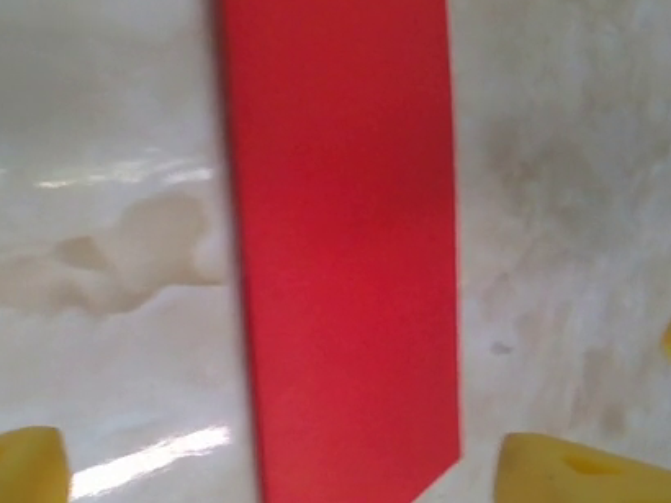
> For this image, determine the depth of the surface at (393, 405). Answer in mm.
224 mm.
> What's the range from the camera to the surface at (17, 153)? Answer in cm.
13.0 cm.
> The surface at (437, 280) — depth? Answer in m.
0.231 m.
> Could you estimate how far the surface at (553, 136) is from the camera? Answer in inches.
10.7 in.
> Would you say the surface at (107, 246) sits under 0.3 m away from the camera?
Yes.
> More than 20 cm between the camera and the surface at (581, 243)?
Yes.
